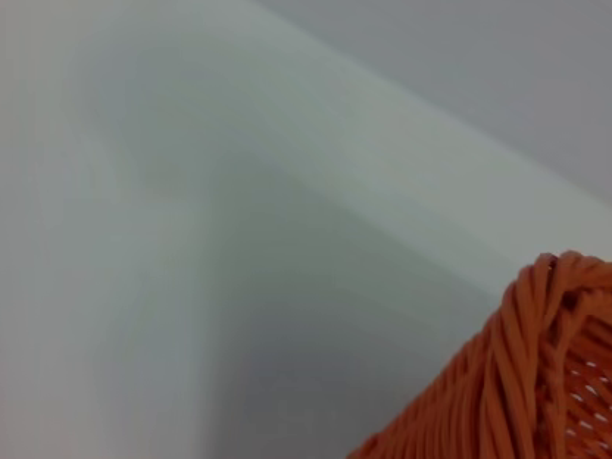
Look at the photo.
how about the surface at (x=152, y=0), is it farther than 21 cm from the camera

yes

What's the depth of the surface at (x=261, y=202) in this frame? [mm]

335 mm

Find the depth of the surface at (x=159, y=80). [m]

0.322 m

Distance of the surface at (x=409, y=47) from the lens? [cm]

40.0 cm

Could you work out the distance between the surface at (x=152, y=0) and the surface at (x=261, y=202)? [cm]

8.5 cm

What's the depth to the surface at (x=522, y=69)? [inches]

16.1 in

